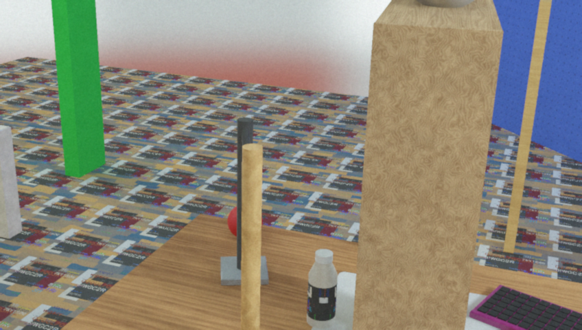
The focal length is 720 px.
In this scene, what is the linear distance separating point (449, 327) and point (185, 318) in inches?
17.97

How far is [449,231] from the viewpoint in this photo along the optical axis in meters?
1.06

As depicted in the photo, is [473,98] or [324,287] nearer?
[473,98]

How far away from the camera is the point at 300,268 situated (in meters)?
1.45

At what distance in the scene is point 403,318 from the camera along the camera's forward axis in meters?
1.13

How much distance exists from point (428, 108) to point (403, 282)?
279mm

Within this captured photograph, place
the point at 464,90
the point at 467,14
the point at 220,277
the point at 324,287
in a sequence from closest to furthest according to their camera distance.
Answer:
the point at 464,90
the point at 467,14
the point at 324,287
the point at 220,277

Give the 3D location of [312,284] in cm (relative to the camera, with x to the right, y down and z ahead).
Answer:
(3.7, 20.4, 122.9)

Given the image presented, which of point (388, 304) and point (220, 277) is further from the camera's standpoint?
point (220, 277)

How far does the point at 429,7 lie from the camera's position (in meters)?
1.16

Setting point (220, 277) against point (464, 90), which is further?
point (220, 277)

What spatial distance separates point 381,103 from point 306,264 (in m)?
0.54

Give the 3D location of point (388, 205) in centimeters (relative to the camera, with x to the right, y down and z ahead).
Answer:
(14.4, 6.0, 107.3)

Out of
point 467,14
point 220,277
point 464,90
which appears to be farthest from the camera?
point 220,277

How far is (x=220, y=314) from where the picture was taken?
128.4cm

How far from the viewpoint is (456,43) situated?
38.35 inches

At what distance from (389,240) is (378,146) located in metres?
0.15

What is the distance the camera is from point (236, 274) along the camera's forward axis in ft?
4.56

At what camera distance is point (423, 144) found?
1.03 meters

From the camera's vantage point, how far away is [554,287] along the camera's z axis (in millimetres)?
1410

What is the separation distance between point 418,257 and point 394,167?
0.15 meters

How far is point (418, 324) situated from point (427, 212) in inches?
7.53

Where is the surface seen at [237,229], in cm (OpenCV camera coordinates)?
(-10.2, 12.4, 138.4)
